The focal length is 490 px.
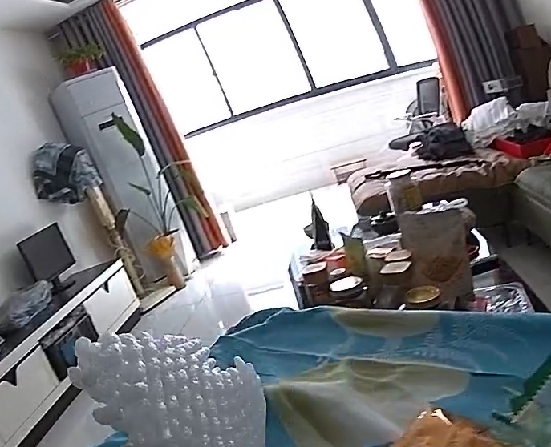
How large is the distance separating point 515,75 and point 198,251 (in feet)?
9.78

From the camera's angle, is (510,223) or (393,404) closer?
(393,404)

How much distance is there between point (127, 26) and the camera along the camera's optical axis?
3.83m

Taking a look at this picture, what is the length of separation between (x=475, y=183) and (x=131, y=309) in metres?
2.24

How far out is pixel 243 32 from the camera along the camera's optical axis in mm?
4752

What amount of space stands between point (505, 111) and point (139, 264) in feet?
9.18

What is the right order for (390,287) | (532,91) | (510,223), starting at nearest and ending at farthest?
(390,287) < (510,223) < (532,91)

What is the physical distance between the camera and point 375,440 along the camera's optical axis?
11.99 inches

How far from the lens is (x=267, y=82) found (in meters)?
4.87

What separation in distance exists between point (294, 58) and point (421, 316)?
4691mm

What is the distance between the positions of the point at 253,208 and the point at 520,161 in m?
3.29

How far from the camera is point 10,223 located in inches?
107.16

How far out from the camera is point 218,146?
16.707ft

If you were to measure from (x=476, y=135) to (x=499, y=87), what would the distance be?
72.5 cm

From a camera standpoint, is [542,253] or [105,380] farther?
[542,253]

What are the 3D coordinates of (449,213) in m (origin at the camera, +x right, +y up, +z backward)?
(0.427, 0.043, -1.162)

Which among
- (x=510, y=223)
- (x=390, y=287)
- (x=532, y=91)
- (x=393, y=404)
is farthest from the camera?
(x=532, y=91)

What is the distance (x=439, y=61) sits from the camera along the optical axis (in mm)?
3635

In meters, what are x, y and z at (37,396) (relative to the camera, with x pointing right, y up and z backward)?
(-1.093, -0.777, -1.977)

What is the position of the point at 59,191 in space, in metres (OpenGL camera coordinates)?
(-1.480, 0.269, -3.229)

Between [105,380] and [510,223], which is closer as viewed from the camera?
[105,380]

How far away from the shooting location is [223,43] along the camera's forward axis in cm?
478.5

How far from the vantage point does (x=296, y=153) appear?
16.765 ft
